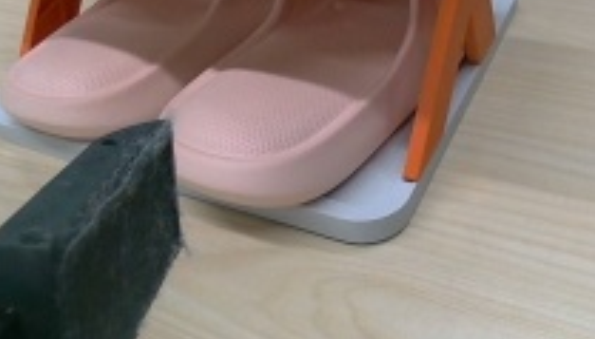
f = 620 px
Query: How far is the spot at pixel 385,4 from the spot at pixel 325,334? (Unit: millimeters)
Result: In the real scene, the spot at pixel 385,4 and the spot at pixel 325,334 are separated by 181mm, point to point.
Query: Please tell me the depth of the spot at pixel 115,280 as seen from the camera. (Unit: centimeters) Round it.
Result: In this image, the depth of the spot at pixel 115,280 is roughly 8cm.
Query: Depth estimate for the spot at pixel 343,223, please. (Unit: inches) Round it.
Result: The camera sees the spot at pixel 343,223 at a depth of 10in.
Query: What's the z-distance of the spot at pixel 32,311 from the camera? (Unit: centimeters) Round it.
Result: The distance between the lens and the spot at pixel 32,311 is 7cm.
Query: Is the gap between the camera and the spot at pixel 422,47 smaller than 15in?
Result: yes
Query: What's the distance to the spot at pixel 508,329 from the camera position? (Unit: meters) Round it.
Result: From the viewpoint of this photo, the spot at pixel 508,329 is 0.22m away.
